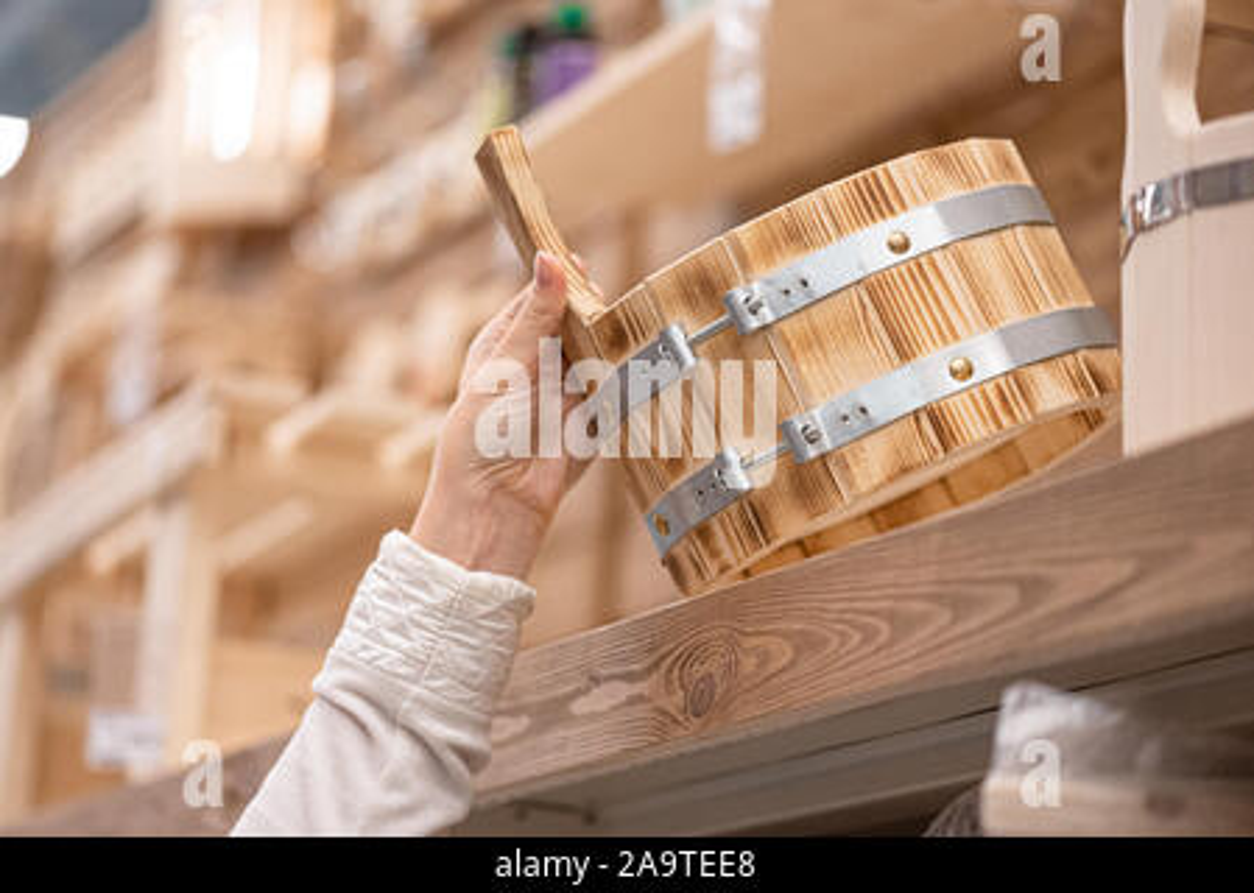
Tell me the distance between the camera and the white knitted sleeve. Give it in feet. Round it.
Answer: 6
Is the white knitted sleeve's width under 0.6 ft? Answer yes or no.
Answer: yes
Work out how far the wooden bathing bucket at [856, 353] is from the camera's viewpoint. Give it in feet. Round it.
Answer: 5
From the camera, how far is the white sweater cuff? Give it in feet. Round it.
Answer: 6
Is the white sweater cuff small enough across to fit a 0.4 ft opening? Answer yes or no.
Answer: yes
